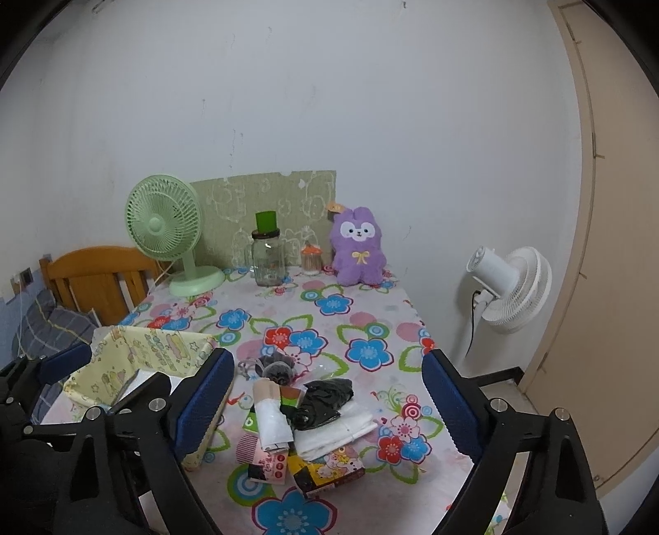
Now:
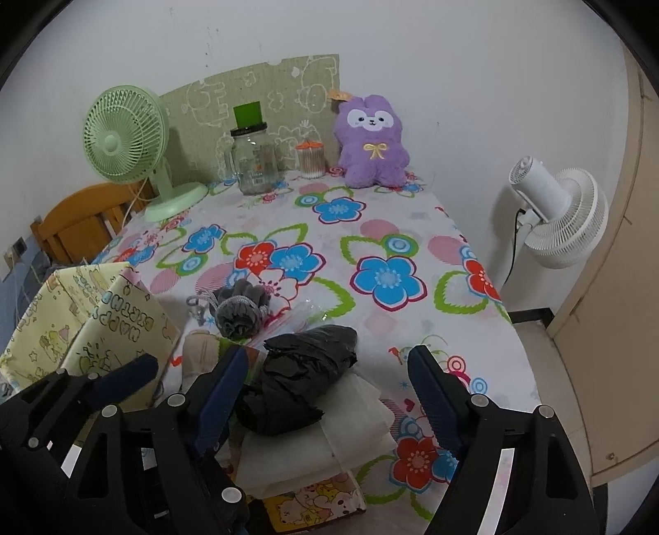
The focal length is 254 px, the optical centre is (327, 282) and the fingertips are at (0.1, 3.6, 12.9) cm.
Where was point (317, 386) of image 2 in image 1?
[337, 402]
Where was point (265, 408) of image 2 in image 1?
[314, 412]
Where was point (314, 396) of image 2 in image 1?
[336, 407]
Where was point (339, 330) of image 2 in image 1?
[343, 380]
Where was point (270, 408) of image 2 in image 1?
[317, 412]
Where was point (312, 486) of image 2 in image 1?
[336, 455]
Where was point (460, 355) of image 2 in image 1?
[414, 394]
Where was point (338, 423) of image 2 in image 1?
[350, 420]
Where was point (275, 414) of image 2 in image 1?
[319, 415]
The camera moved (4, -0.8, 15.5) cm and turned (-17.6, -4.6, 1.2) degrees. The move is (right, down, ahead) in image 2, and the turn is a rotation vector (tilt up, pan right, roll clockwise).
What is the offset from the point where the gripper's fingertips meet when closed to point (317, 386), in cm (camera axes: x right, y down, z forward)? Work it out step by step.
In image 1: (337, 402)
Lens distortion: too large to triangulate
Depth: about 12.7 cm
Right of the camera: about -0.5 cm
Down from the camera: about 5.5 cm
From the fingertips = (right, down, depth) - fingertips = (-0.5, 5.5, 12.7) - (0.1, 3.6, 12.9) = (-0.6, 1.9, -0.2) cm
Would the fingertips close on that exact spot? maybe
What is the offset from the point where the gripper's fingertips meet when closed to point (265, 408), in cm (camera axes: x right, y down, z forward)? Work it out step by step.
In image 1: (314, 412)
Lens distortion: too large to triangulate
Depth: about 11.4 cm
Right of the camera: about -3.1 cm
Down from the camera: about 6.3 cm
From the fingertips = (right, down, depth) - fingertips = (-3.1, 6.3, 11.4) - (0.1, 3.6, 12.9) = (-3.2, 2.7, -1.5) cm
Would the fingertips close on that exact spot? no
